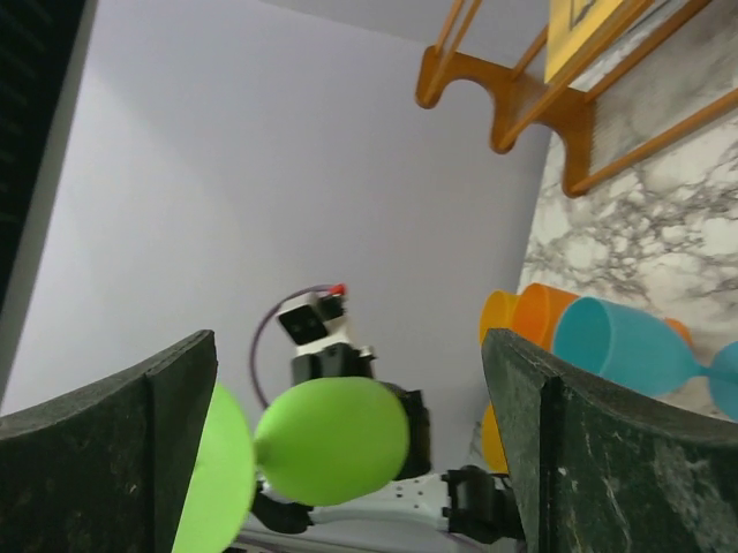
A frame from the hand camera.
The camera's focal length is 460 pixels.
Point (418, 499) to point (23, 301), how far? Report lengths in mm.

Roughly 2418mm in a straight line.

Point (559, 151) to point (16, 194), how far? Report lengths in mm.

Roughly 2552mm in a straight line.

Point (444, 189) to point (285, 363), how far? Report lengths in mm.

Roughly 472mm in a straight line.

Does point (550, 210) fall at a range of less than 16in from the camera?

no

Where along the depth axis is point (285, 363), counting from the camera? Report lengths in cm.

Point (285, 363) sits about 88.6cm away.

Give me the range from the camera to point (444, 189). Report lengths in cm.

92.7cm.

